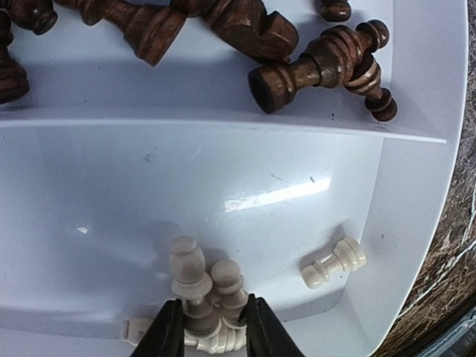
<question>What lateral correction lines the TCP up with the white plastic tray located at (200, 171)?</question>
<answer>0.5 centimeters left.</answer>
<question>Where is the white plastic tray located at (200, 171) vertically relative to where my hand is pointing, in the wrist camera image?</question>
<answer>4.8 centimeters up.</answer>
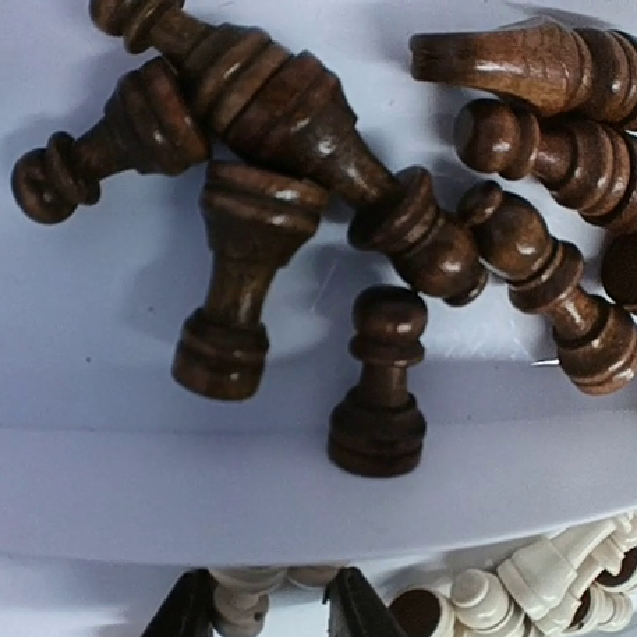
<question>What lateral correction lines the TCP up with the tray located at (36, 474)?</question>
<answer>3.8 centimeters left.</answer>
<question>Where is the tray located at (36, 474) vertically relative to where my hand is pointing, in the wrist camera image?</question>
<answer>3.9 centimeters up.</answer>
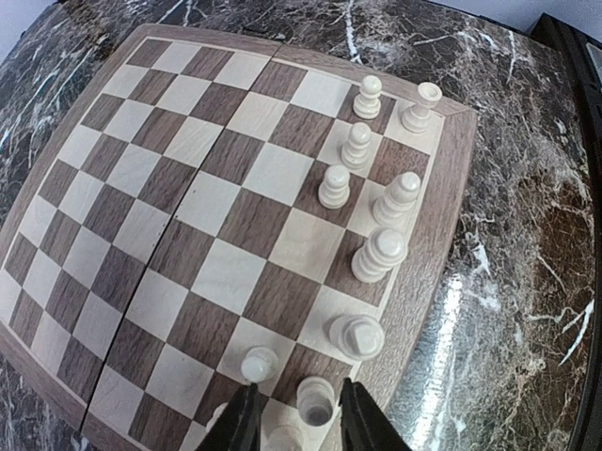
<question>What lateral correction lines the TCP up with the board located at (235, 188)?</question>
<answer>3.4 centimeters left.</answer>
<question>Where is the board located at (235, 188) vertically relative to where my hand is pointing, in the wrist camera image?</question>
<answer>3.6 centimeters up.</answer>
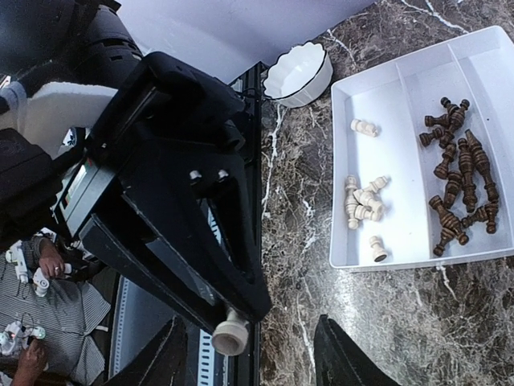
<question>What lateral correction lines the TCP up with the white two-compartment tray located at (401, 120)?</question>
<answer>19.2 centimeters right.</answer>
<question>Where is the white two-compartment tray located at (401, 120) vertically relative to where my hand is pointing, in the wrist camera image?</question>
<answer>3.9 centimeters up.</answer>
